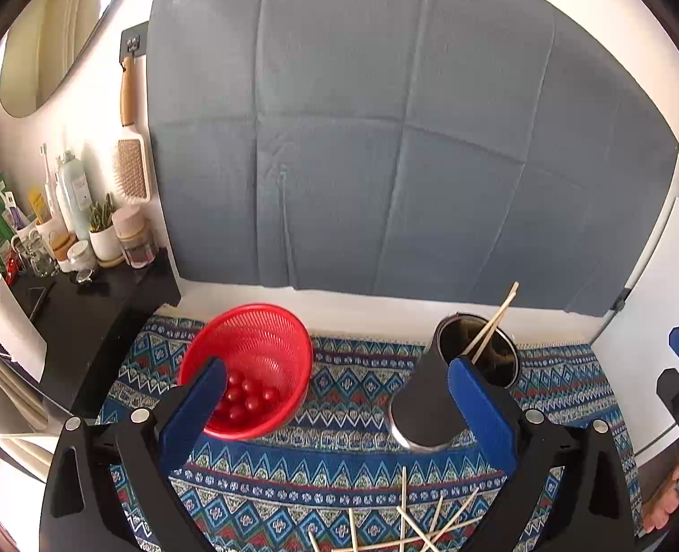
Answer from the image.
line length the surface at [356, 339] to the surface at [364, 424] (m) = 0.149
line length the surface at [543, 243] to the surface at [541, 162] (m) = 0.167
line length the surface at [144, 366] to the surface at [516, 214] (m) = 0.641
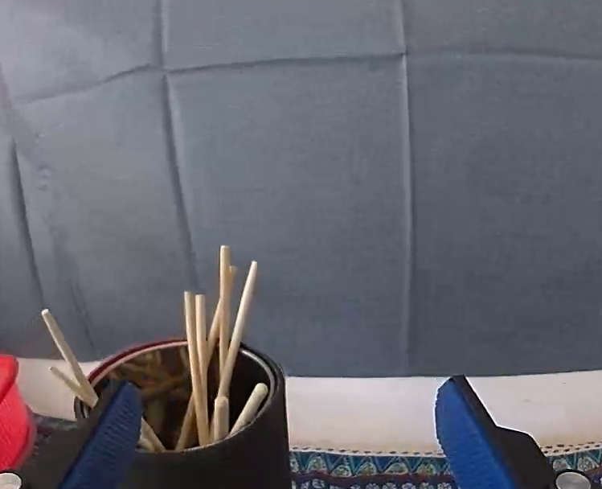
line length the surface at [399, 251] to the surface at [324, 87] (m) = 0.155
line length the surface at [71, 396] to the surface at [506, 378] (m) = 0.472
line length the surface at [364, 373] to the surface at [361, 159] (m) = 0.213
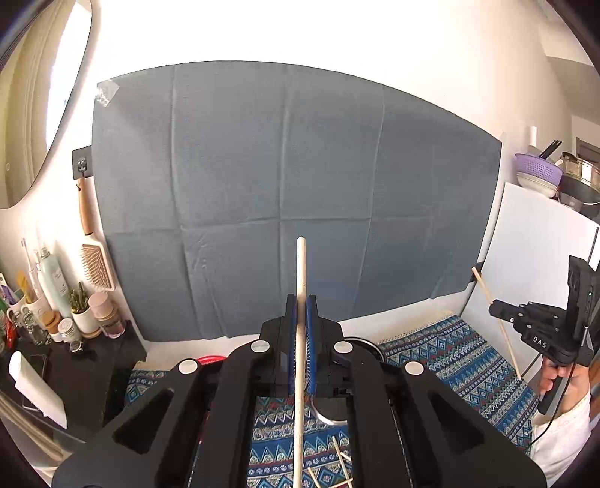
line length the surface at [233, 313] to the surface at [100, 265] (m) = 0.332
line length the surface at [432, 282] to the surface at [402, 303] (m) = 0.134
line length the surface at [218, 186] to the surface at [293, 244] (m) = 0.191
